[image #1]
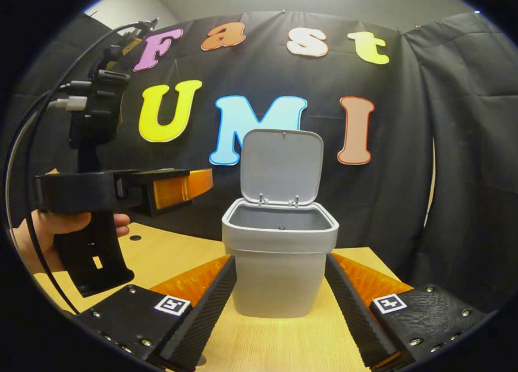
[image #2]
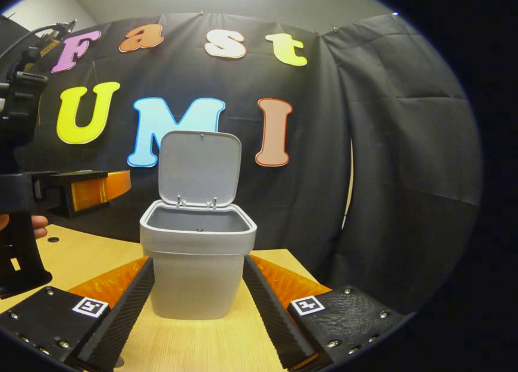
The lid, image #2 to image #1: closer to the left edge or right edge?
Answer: right edge
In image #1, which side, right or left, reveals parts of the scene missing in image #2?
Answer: left
